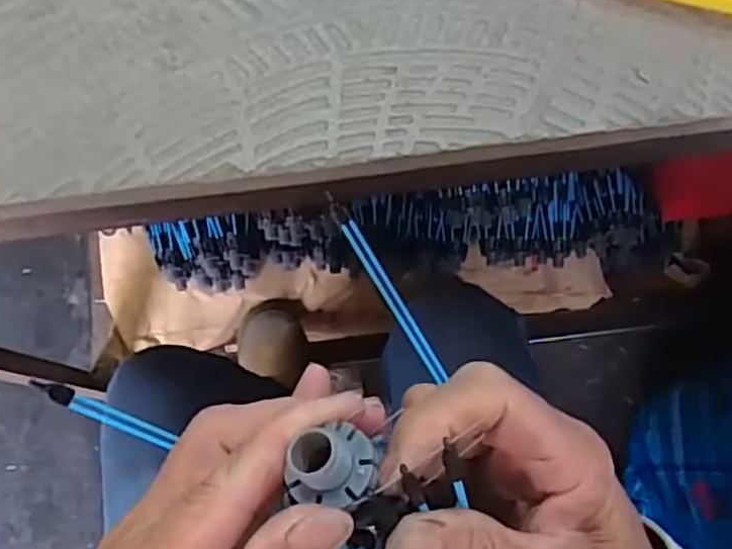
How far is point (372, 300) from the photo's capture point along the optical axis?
874 millimetres

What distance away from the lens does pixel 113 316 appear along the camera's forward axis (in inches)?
36.31

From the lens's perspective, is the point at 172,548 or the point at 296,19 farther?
the point at 296,19

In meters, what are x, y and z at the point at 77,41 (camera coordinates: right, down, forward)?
(-0.121, -0.096, 0.323)

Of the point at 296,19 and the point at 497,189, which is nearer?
the point at 296,19

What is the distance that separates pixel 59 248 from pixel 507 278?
658 millimetres

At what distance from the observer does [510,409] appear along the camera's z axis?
0.187m

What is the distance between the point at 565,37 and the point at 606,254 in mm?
600

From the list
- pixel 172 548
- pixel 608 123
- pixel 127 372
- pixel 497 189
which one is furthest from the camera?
pixel 497 189

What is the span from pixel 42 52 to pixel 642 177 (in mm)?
645

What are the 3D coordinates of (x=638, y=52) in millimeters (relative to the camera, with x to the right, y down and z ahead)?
(117, -93, 302)

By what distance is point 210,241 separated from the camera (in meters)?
0.727

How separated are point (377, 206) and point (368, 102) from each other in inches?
16.29

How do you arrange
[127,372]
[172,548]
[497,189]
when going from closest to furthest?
[172,548]
[127,372]
[497,189]

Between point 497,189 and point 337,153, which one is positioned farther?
point 497,189

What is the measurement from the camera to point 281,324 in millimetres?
876

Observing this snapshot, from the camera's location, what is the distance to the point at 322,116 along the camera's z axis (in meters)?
0.306

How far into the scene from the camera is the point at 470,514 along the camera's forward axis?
0.190m

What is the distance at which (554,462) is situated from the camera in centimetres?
19.6

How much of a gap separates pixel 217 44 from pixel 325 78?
0.158 feet

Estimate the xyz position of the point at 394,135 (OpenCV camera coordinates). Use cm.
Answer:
(1.3, -5.6, 30.2)

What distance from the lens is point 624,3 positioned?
0.309 metres

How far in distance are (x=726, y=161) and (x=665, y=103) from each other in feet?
1.286
